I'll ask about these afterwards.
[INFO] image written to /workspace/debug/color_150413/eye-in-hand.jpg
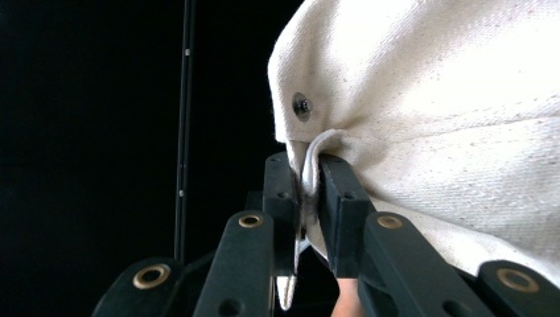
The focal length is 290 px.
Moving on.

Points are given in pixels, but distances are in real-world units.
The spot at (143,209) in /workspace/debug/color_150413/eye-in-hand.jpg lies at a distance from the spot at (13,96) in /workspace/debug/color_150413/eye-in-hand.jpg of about 577 mm.
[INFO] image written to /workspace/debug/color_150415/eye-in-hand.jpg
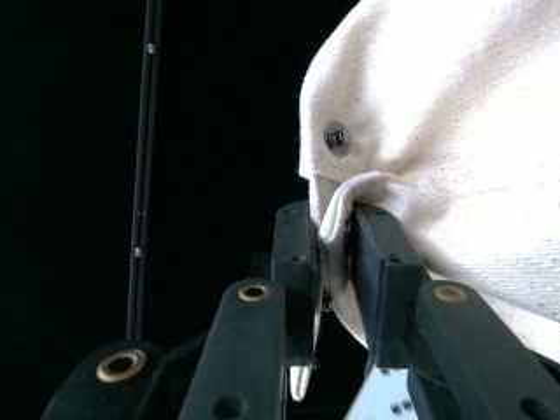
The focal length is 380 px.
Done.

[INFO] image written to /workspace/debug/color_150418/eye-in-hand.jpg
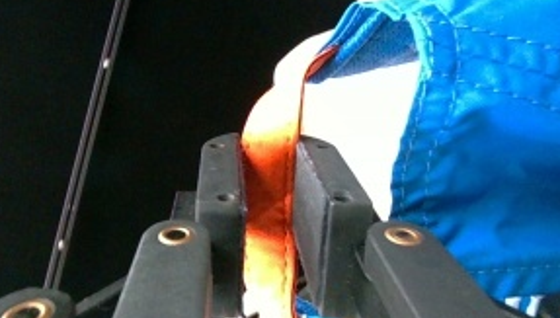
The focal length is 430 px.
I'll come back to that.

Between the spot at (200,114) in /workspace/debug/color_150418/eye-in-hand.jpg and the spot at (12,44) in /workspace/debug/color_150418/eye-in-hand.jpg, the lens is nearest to the spot at (12,44) in /workspace/debug/color_150418/eye-in-hand.jpg.
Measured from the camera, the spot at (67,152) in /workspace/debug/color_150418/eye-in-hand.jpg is 1193 mm away.
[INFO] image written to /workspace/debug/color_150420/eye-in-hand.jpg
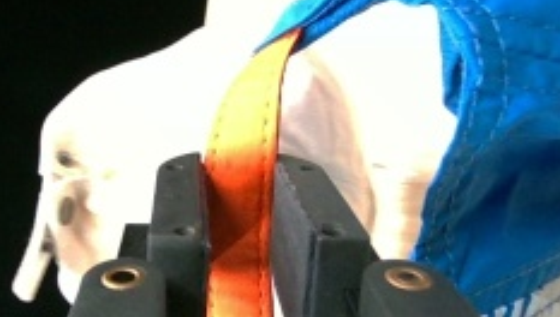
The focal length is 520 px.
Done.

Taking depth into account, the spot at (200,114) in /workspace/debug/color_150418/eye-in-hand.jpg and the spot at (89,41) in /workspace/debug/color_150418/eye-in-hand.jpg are 412 mm apart.
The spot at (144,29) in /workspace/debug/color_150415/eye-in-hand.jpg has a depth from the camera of 1010 mm.
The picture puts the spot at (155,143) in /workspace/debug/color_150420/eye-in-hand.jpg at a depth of 222 mm.
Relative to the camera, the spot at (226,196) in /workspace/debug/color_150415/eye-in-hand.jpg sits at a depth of 1171 mm.
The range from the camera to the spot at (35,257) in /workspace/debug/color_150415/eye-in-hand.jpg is 1051 mm.
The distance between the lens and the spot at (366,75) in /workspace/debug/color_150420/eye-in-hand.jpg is 456 mm.
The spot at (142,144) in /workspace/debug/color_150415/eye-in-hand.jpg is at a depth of 1051 mm.
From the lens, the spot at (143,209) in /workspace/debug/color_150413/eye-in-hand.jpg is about 1149 mm away.
